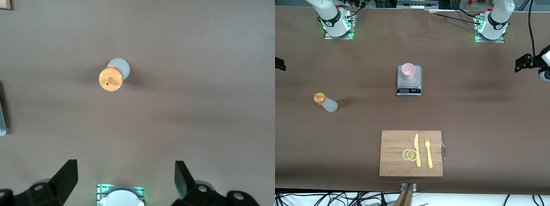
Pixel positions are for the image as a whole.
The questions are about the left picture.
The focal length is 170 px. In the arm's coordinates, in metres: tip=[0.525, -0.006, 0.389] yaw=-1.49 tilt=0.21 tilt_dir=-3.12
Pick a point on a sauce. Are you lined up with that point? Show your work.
Sauce: pixel (112, 78)
Spot straight below the gripper: (135, 83)
Gap right in the picture ≈ -0.047 m
Gap up in the picture ≈ 0.045 m
Picture right, in the arm's axes = (cos(yaw), sin(yaw)) = (cos(-1.49), sin(-1.49)) = (0.081, -0.997)
Picture up, in the arm's axes = (-sin(yaw), cos(yaw)) = (0.997, 0.081)
Move = gap right * picture right + gap up * picture up = -0.047 * (0.081, -0.997) + 0.045 * (0.997, 0.081) = (0.041, 0.051) m
Goal = tip + move = (0.525, -0.006) + (0.041, 0.051) = (0.566, 0.045) m
Length of the move = sqrt(0.041^2 + 0.051^2) = 0.065 m
Lined up (within 0.02 m)? 0.065 >= 0.02, so no
